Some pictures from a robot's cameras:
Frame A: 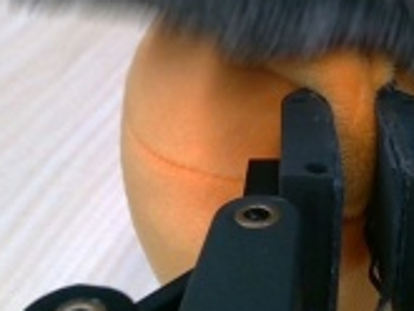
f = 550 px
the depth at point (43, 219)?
10.6 inches

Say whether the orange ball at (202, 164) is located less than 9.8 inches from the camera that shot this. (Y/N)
Y

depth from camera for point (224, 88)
4.0 inches

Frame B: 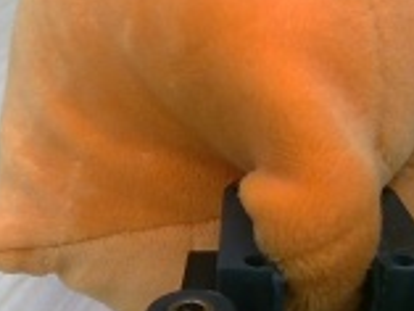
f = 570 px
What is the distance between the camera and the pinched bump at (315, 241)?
3.0 inches

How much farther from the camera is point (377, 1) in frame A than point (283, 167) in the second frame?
0.8 inches

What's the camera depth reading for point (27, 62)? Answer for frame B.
3.9 inches

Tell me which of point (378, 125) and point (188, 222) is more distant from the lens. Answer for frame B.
point (188, 222)

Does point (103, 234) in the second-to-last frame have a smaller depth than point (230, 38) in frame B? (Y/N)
N

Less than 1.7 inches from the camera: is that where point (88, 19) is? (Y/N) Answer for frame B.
N

